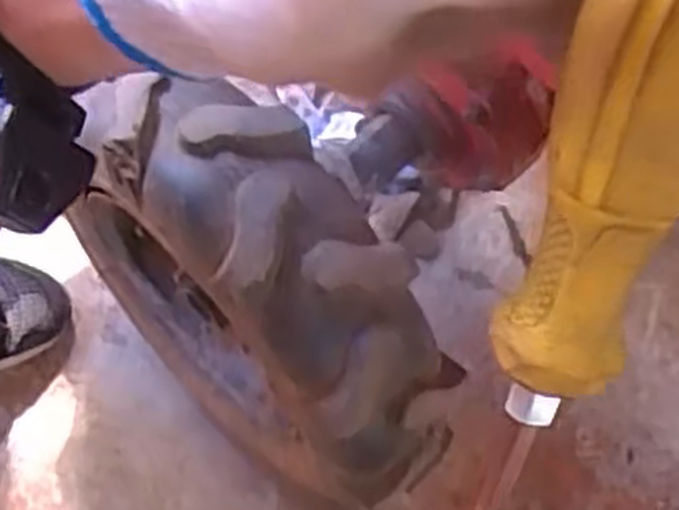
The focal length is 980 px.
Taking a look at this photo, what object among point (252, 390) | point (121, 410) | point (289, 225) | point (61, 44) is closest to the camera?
point (61, 44)

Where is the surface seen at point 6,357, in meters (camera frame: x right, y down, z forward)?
(-0.296, 0.091, 0.847)

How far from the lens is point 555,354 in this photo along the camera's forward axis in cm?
21.0

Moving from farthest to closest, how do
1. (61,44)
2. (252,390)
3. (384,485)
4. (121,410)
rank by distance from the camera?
(121,410) > (252,390) > (384,485) > (61,44)

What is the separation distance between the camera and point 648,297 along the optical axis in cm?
95.8

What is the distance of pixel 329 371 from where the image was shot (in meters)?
0.58

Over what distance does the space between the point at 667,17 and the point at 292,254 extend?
0.39 meters

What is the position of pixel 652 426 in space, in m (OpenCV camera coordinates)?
(0.292, 0.161, 0.937)

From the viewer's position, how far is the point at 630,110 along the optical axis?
18.4 centimetres

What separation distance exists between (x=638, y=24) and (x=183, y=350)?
67.4 cm

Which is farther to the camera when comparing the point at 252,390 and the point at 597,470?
the point at 597,470

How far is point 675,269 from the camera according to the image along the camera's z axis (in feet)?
3.27

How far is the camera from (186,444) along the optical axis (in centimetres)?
87.6

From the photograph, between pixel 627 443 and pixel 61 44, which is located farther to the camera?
pixel 627 443

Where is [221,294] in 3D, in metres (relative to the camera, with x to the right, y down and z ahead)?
(-0.070, 0.023, 0.573)

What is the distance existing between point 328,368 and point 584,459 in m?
0.45

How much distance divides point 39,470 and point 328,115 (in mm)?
421

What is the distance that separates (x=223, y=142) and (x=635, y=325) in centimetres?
53.7

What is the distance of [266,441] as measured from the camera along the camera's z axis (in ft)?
2.55

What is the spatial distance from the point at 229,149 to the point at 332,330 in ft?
0.40

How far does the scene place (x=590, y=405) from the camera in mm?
952

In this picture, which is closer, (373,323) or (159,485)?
(373,323)

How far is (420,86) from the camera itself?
28.71 inches
